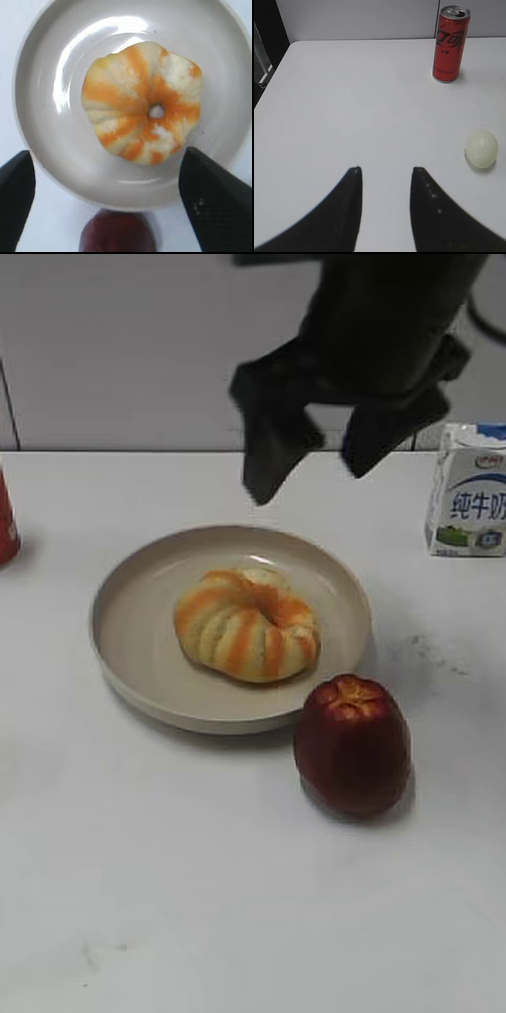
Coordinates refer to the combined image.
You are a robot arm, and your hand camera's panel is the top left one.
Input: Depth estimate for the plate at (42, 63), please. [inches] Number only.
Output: 10.2
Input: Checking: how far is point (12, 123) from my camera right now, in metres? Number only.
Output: 0.282
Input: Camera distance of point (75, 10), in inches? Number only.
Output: 9.6
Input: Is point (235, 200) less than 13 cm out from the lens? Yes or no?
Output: yes
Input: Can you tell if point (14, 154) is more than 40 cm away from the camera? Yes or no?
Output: no
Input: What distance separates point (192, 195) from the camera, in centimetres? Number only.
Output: 10.9
